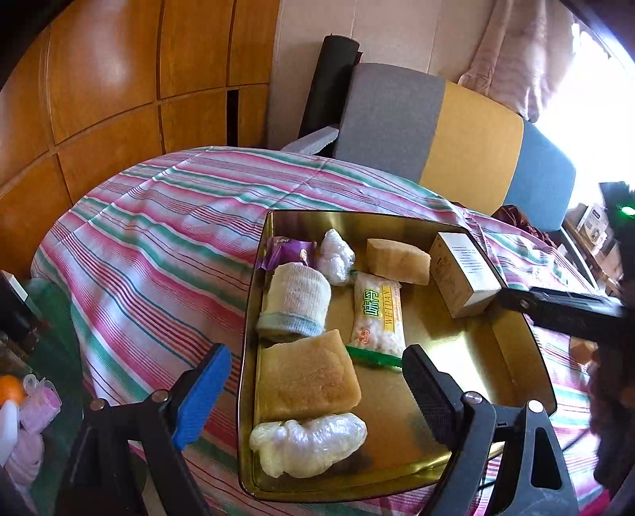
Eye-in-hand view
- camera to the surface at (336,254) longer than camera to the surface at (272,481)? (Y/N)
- Y
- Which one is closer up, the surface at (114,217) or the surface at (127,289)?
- The surface at (127,289)
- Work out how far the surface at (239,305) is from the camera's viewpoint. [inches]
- Roughly 9.4 inches
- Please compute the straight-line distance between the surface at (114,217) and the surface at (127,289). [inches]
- Roughly 8.5 inches
